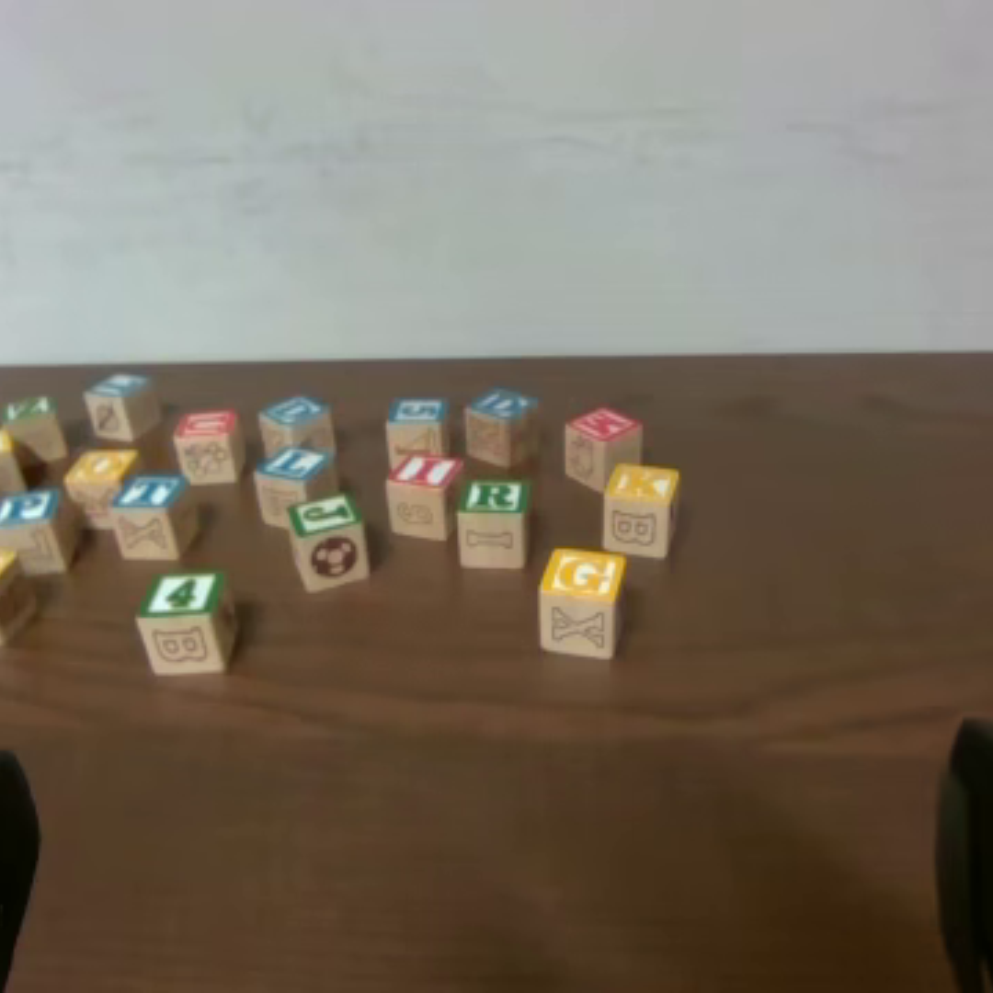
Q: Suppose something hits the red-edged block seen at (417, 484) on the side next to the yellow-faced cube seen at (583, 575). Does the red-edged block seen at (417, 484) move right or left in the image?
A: Left
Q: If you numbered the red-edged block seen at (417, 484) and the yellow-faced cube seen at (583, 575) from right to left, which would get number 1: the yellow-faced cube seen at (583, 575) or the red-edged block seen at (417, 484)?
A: The yellow-faced cube
